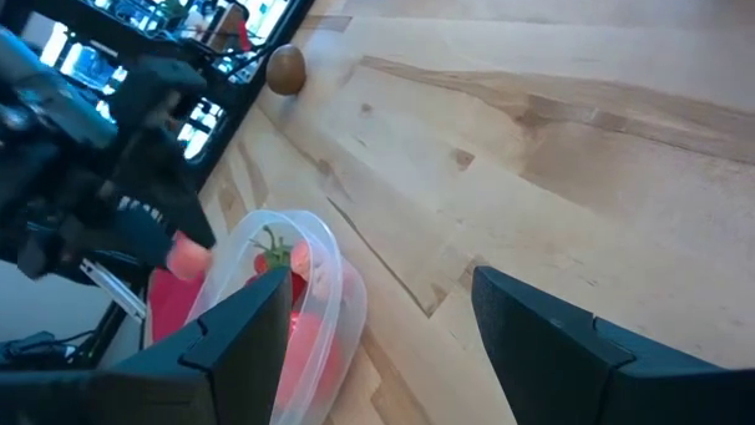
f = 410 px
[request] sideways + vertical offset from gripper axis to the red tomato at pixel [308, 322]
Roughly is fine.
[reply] Left by 0.04 m, then down by 0.08 m
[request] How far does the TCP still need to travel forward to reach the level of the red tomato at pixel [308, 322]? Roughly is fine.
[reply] 0.09 m
